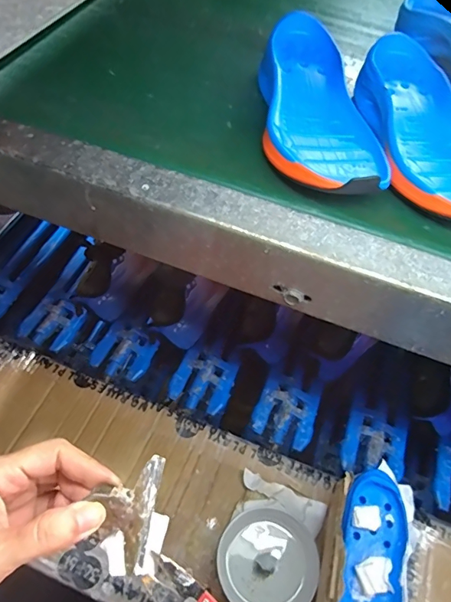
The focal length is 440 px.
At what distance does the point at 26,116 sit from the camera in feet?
1.255

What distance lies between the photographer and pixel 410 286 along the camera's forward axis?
1.025 feet

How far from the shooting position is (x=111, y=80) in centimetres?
42.4

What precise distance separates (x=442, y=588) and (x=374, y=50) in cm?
61.6

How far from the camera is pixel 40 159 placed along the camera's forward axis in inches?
13.95

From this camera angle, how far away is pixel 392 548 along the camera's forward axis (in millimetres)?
491

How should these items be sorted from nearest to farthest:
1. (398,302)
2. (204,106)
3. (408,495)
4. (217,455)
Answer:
1. (398,302)
2. (204,106)
3. (408,495)
4. (217,455)

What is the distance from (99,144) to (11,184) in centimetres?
9.5

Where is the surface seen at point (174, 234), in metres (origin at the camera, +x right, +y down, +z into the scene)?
(-0.043, -0.055, 0.362)

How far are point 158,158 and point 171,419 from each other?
386 millimetres

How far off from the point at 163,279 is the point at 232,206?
0.420m

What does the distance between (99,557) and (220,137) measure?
0.502 m

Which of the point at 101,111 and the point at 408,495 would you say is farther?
the point at 408,495

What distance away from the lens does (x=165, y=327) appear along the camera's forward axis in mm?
697

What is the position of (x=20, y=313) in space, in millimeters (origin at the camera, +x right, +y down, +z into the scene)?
(-369, 23, 786)

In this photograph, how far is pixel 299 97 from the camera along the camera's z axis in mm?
397

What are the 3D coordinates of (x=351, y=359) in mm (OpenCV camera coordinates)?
(206, 95, 708)

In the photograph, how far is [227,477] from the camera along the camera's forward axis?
1.920 ft

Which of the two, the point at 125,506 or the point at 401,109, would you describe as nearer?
the point at 125,506

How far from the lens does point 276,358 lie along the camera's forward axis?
70.9cm

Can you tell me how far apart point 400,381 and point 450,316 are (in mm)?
408

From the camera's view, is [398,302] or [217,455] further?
[217,455]

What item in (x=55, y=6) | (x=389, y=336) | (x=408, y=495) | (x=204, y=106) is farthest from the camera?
(x=408, y=495)
